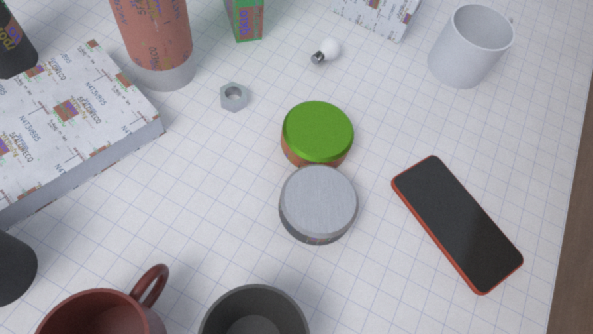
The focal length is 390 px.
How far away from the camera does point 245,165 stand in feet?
1.50

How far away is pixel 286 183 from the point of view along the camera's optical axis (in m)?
0.41

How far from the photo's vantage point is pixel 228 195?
43.8 centimetres

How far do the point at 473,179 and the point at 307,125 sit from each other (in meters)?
0.22

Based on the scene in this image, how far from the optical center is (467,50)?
19.39 inches

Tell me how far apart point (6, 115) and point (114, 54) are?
0.15 meters

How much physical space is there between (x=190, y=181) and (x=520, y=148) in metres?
0.42

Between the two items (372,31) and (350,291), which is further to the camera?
(372,31)

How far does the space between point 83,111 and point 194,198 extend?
15.3 cm

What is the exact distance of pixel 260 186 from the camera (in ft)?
1.47

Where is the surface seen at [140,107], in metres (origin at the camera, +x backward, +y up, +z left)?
(-0.435, 0.066, 0.174)

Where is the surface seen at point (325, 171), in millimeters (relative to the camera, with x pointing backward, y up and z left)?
(-426, -5, -32)

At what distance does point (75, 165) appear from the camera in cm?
39.6

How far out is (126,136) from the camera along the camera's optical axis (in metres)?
0.42

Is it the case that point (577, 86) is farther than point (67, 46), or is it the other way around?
point (577, 86)

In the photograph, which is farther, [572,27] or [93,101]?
[572,27]

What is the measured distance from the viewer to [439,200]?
0.46 meters
